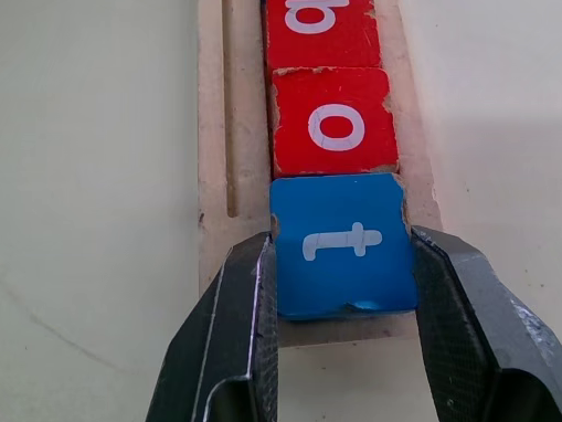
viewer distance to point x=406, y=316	106 mm.
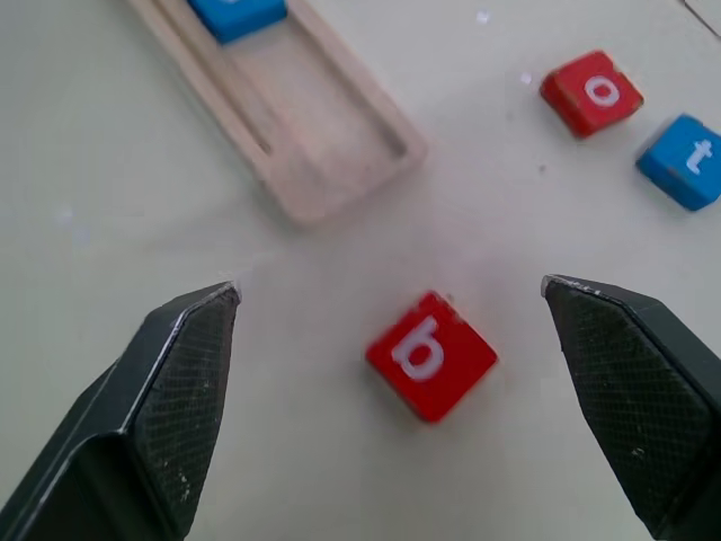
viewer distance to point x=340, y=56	191 mm.
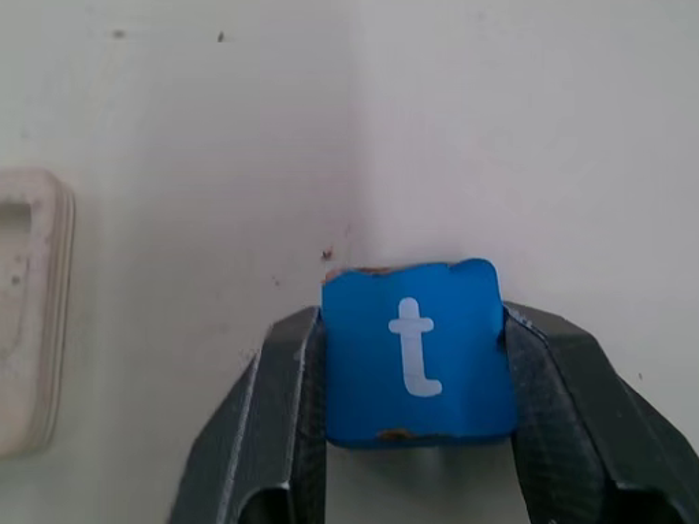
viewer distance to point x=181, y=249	122 mm.
